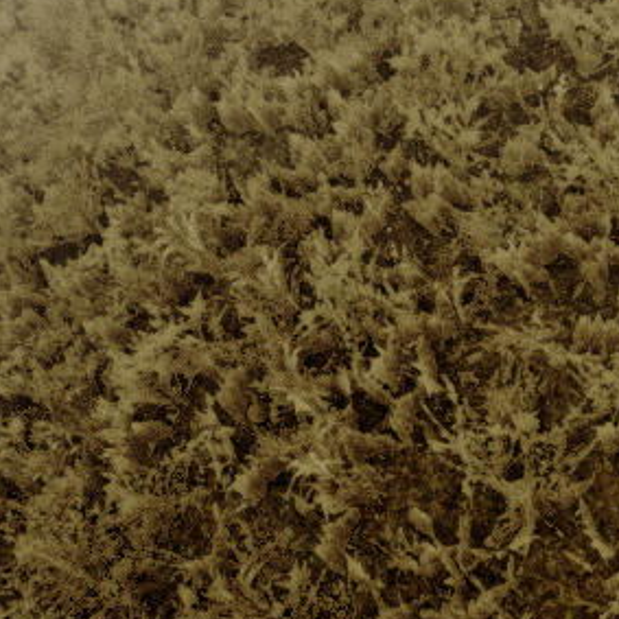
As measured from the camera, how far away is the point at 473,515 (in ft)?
12.7

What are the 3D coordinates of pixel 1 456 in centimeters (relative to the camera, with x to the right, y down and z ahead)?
(-196, 92, 443)

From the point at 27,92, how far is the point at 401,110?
3948mm

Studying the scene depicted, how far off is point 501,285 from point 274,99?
202cm

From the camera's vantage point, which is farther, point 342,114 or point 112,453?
point 342,114

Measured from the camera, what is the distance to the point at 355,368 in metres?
3.92

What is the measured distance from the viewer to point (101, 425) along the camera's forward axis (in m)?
4.41

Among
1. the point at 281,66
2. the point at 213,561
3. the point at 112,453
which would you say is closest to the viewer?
the point at 213,561

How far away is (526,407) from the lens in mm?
3889

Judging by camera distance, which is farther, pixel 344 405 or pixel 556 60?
pixel 556 60

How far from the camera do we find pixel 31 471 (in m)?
4.45

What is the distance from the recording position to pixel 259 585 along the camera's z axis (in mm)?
3581

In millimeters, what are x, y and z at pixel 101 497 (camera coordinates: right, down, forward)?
(-1296, 1119, 4447)

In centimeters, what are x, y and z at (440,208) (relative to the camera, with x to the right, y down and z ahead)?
(76, -64, 442)

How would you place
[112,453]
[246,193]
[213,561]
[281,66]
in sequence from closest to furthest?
[213,561] → [112,453] → [246,193] → [281,66]

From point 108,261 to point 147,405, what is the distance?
1170 millimetres

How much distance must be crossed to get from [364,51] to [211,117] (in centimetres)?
138

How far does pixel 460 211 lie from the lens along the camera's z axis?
14.9 ft

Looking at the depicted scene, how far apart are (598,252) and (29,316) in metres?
3.67

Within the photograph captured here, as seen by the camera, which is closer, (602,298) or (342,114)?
(602,298)

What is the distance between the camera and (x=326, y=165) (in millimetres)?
4533

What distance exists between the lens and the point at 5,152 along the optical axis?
6.29 m

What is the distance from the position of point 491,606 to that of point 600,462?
0.85 m
